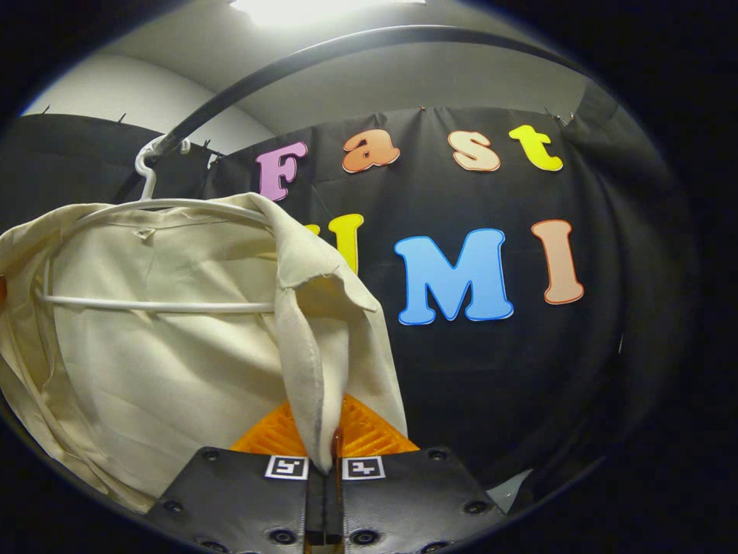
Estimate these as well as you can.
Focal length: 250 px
Query: Looking at this photo, what's the depth of the surface at (447, 418)? Tell me briefly.
Result: Estimated at 63.6 centimeters.
Query: How distant is the surface at (447, 418) from the surface at (310, 115)? Tell me briefly.
Result: Around 283.3 centimeters.
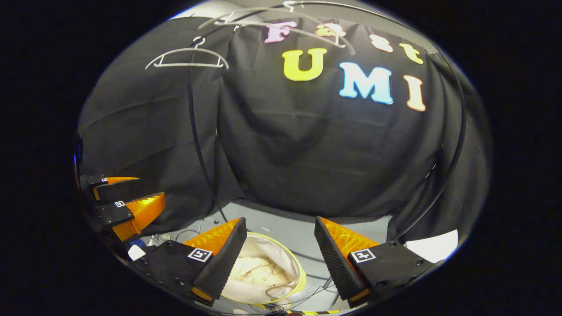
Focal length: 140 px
Query: Looking at this photo, what's the depth of the grey floor @ (281, 224)? Tell me briefly.
Result: Estimated at 96.8 centimeters.
Query: How distant is the surface at (354, 150) from the surface at (185, 79)? Tell me briefly.
Result: Around 122.8 centimeters.
